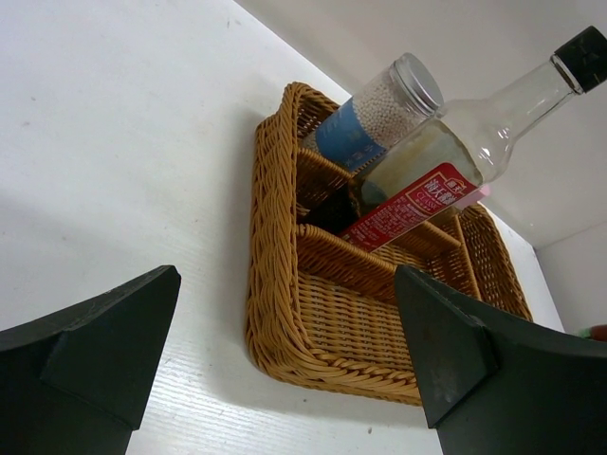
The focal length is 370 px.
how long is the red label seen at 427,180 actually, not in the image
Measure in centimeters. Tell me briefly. Measured end to end, the red label seen at 427,180 is approximately 9.9cm.
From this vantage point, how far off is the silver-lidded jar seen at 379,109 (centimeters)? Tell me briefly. From the viewpoint of this photo, the silver-lidded jar seen at 379,109 is 31.7cm away.
